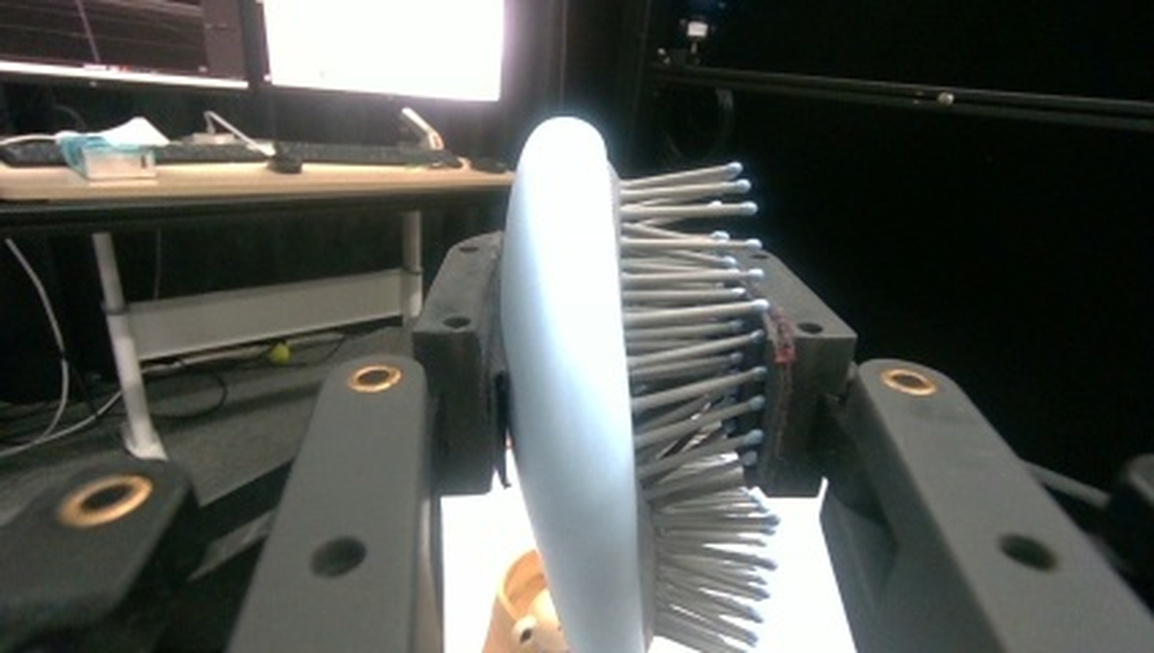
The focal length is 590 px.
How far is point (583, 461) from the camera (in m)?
0.078
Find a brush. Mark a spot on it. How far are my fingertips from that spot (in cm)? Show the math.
Where the fingertips would meet: pixel (603, 301), depth ~ 10.8 cm
Brush: pixel (684, 531), depth ~ 9.7 cm
Forward = object depth - fingertip depth = 9.7 - 10.8 = -1.1 cm
Right of the fingertips ~ 1.3 cm
Down from the fingertips ~ 3.8 cm
Total distance = sqrt(forward**2 + right**2 + down**2) = sqrt((-1.1)**2 + 1.3**2 + 3.8**2) = 4.2 cm
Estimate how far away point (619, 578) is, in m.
0.082
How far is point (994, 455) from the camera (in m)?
0.066
